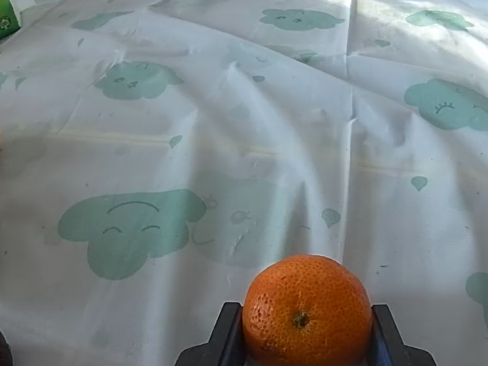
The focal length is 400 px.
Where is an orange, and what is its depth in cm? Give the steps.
Location: (306, 317)
Edge pixels: (242, 319), (371, 319)
Apparent size = 371 - 242 = 129 px
Actual size ≈ 3.6 cm
Depth = focal length × actual size / apparent size = 400 × 3.6 / 129 = 11.2 cm
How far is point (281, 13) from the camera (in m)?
0.292
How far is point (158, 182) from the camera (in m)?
0.170
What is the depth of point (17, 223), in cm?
15.4
